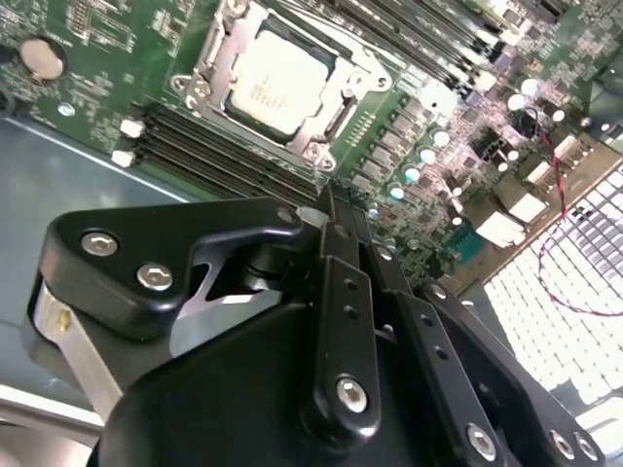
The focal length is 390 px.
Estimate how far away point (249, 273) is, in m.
0.108
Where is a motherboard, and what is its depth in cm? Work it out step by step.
Position in the image: (438, 106)
Edge pixels: (79, 141), (590, 141)
Size in pixels = 590 - 79 = 511 px
Physical size ≈ 29.2 cm
Distance from the camera = focal length · physical size / size in pixels = 390 · 29.2 / 511 = 22.3 cm
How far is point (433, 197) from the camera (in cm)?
24.5
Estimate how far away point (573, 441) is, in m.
0.079
